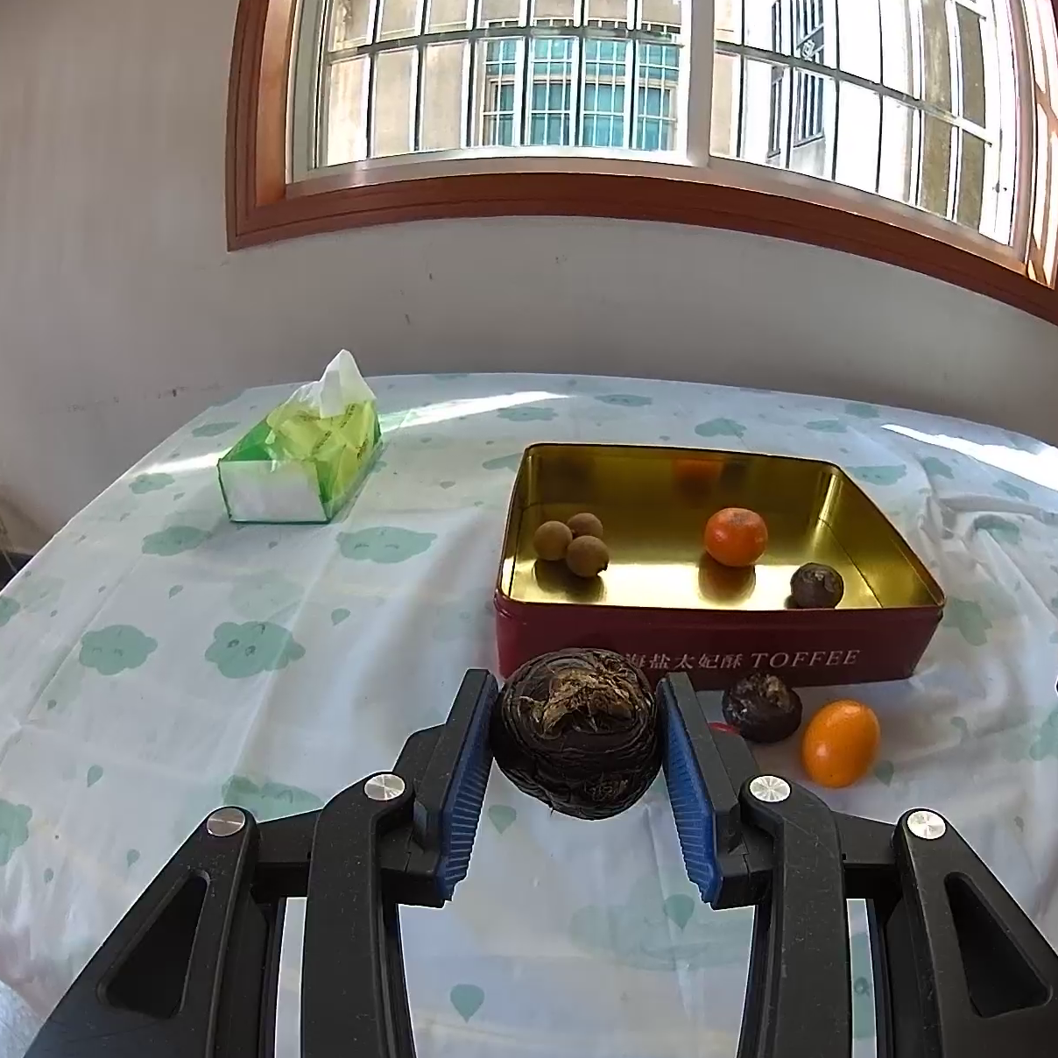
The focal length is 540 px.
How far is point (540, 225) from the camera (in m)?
0.68
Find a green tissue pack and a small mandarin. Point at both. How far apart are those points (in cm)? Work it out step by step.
Green tissue pack: pixel (301, 461), depth: about 34.4 cm
Small mandarin: pixel (735, 535), depth: about 32.8 cm
Difference in the image plane: about 29.8 cm
Depth difference = 34.4 - 32.8 = 1.6 cm
Straight-line distance = sqrt(difference in the image plane^2 + depth difference^2) = sqrt(29.8^2 + 1.6^2) = 29.8 cm
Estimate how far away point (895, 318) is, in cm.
71.2
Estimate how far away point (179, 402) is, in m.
0.81
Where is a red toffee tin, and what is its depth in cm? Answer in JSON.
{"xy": [717, 653], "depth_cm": 24.0}
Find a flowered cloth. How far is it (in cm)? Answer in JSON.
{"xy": [135, 653], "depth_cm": 24.1}
